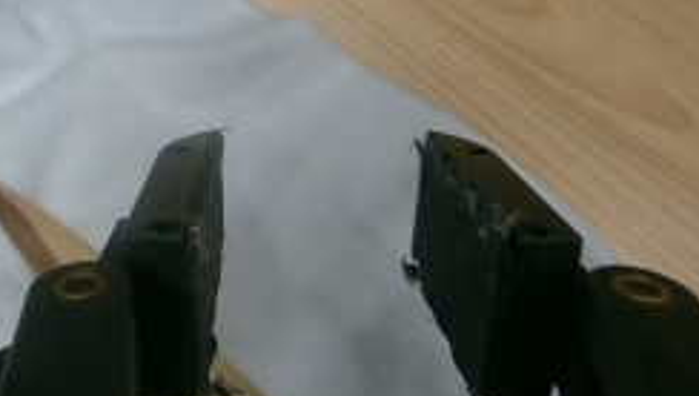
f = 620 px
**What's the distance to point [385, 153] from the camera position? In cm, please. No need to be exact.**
17 cm

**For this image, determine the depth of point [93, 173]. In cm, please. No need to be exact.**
16 cm

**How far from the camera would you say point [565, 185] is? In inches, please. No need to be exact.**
7 in

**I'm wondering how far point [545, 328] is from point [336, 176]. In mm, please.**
93 mm

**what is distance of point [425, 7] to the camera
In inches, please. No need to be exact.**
7 in

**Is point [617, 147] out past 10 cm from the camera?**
yes

